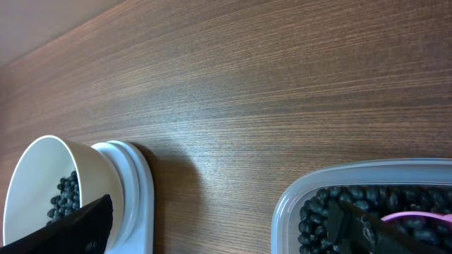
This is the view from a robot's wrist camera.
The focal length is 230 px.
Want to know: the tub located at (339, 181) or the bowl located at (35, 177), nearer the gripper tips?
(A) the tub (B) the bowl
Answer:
A
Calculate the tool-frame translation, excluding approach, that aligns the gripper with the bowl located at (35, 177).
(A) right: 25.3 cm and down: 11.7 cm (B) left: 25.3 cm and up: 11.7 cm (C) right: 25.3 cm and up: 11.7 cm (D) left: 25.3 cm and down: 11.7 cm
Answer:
D
